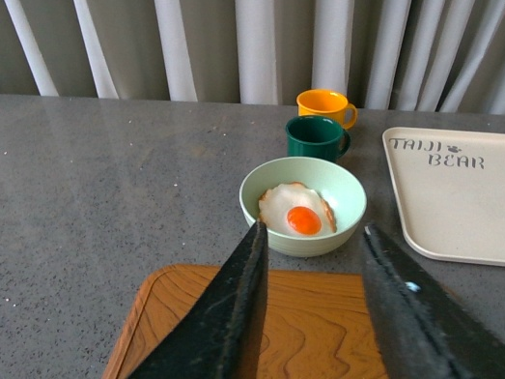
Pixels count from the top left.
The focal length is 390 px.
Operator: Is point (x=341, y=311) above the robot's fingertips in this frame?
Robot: no
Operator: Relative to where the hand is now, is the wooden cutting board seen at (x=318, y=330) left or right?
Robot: right
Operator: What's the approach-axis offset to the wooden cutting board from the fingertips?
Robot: roughly 12.1 centimetres
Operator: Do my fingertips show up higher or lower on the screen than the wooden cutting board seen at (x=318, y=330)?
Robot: higher
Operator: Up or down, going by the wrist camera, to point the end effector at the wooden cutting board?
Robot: down
